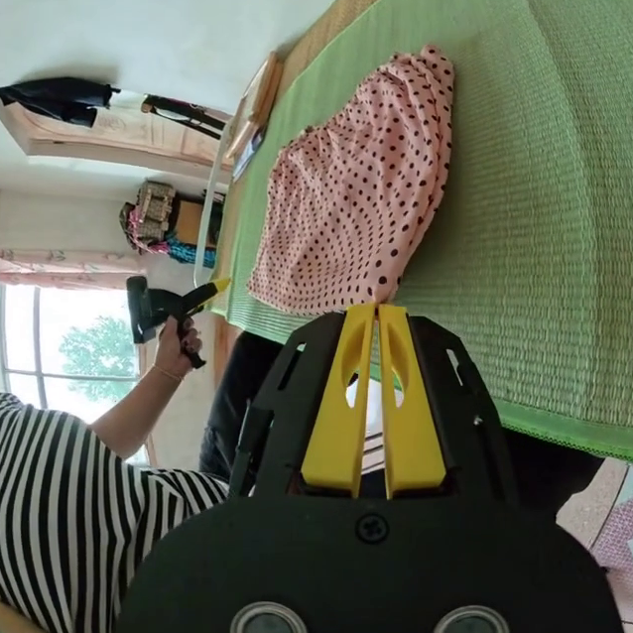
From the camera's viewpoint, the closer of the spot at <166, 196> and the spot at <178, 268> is the spot at <166, 196>.
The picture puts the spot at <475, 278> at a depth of 21 cm.
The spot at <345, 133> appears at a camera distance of 39 cm.
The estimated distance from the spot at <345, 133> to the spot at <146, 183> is 265 cm.
